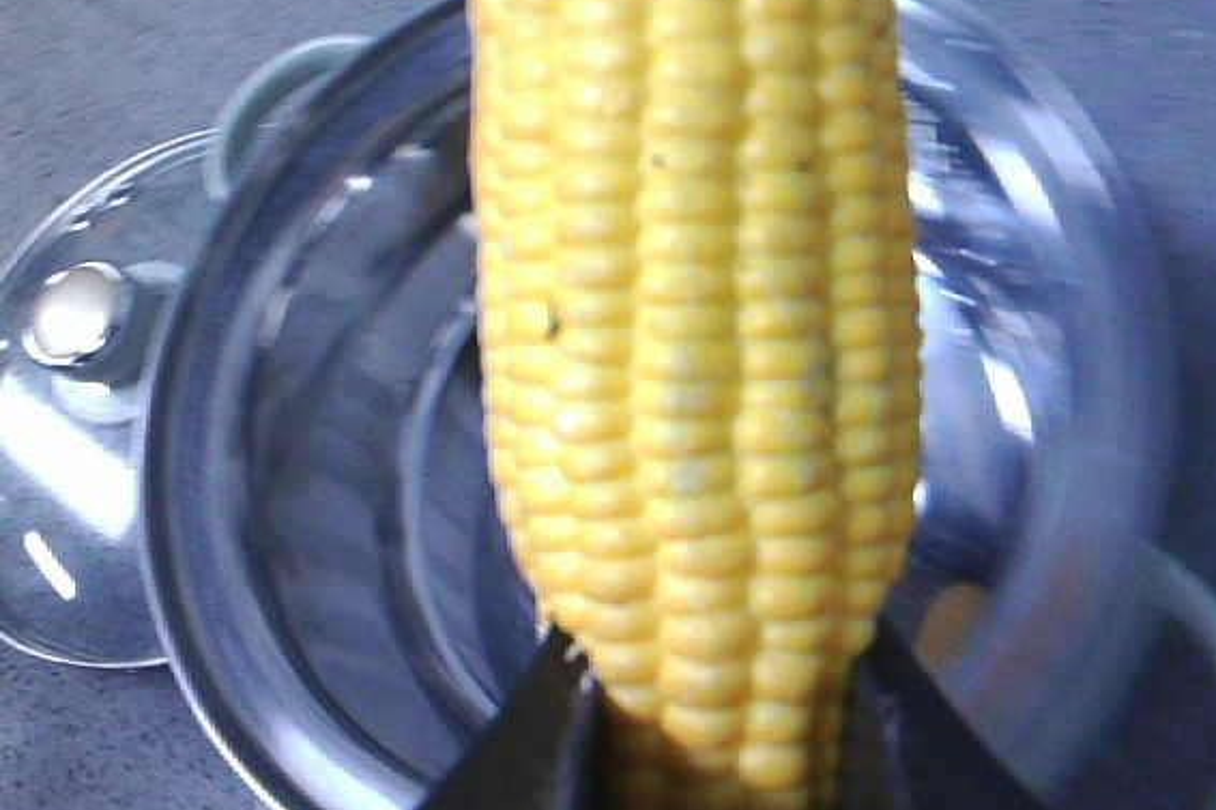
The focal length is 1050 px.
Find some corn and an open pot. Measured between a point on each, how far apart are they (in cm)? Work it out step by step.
Corn: pixel (692, 331), depth ≈ 8.9 cm
Open pot: pixel (344, 437), depth ≈ 30.1 cm
Gap in the image plane ≈ 10.2 cm
Depth gap = 30.1 − 8.9 = 21.2 cm
Straight-line distance = √(gap in the image plane² + depth gap²) = √(10.2² + 21.2²) = 23.5 cm
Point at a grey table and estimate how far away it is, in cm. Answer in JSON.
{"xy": [129, 29], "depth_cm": 53.6}
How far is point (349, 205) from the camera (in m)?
0.297
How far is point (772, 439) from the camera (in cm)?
8.9
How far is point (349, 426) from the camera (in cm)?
30.3
